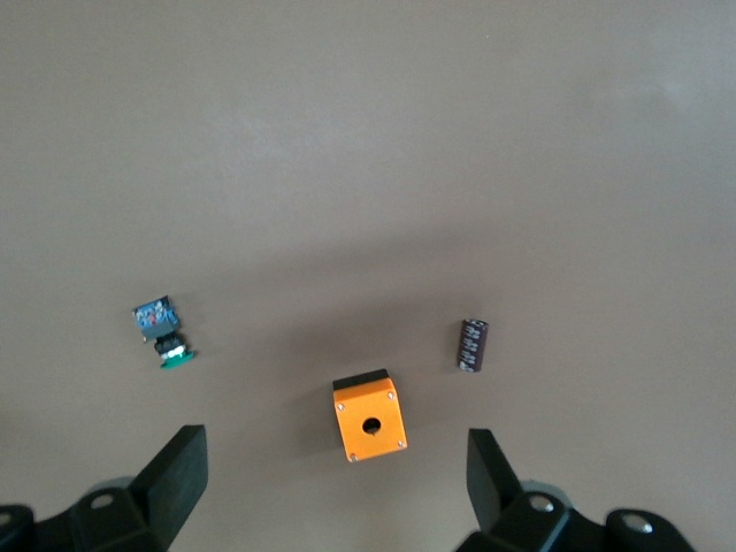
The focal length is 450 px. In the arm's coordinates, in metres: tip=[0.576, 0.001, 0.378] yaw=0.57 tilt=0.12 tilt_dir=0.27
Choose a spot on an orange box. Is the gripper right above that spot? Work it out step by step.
Orange box: at (366, 397)
Where the gripper would land: (323, 280)
Error right in the picture ≈ 0.046 m
Error up in the picture ≈ -0.129 m
Picture right, in the arm's axes = (cos(yaw), sin(yaw)) = (cos(0.57), sin(0.57)) = (0.842, 0.540)
Picture up, in the arm's axes = (-sin(yaw), cos(yaw)) = (-0.540, 0.842)
Move = error right × picture right + error up × picture up = 0.046 × (0.842, 0.540) + (-0.129) × (-0.540, 0.842) = (0.108, -0.084) m
New position = tip + move = (0.576, 0.001) + (0.108, -0.084) = (0.684, -0.083) m
Distance to move = √(0.108² + (-0.084)²) = 0.137 m
Lined up (within 0.02 m)? 0.137 ≥ 0.02, so no
